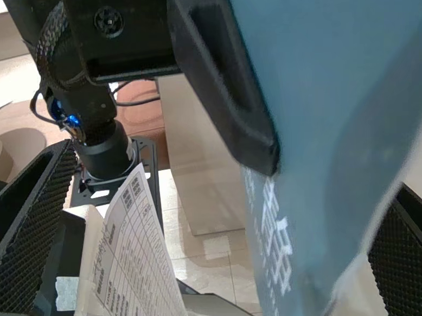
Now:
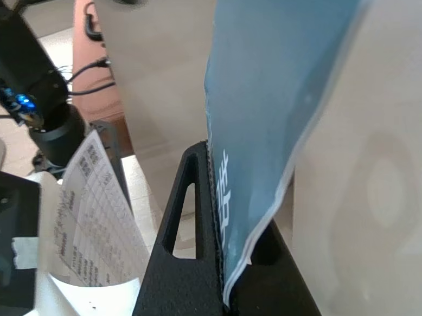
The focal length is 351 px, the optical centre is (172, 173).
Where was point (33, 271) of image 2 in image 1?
[72, 313]
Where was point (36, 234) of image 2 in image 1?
[77, 274]
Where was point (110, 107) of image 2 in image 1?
[152, 121]
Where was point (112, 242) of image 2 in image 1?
[144, 273]
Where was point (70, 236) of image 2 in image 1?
[107, 272]
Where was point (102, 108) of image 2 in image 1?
[144, 121]
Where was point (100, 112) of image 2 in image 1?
[142, 125]
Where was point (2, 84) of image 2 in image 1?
[55, 98]
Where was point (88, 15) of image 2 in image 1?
hidden
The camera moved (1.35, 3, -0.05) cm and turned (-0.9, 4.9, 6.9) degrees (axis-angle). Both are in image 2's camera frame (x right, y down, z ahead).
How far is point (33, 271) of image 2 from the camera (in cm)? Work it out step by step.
In image 1: (72, 313)
Lens distortion: small
With the camera's turn undone = (72, 313) rotated by (0.9, -4.9, -6.9) degrees = (57, 323)
Shift in y = 323 - 271 = 52 px
Pixels from centre = 323 - 173 = 150 px
Depth = (focal length · move down - pixels from centre · move ahead) / shift = (351 · 3 - 150 · (-0.05)) / 52 = (1053 - (-7.5)) / 52 = 1060.5 / 52 = 20.4 cm
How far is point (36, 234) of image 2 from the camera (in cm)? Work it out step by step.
In image 1: (77, 274)
Lens distortion: small
With the camera's turn undone = (77, 274) rotated by (0.9, -4.9, -6.9) degrees = (57, 283)
Shift in y = 283 - 234 = 49 px
Pixels from centre = 283 - 173 = 110 px
Depth = (focal length · move down - pixels from centre · move ahead) / shift = (351 · 3 - 110 · (-0.05)) / 49 = (1053 - (-5.5)) / 49 = 1058.5 / 49 = 21.6 cm
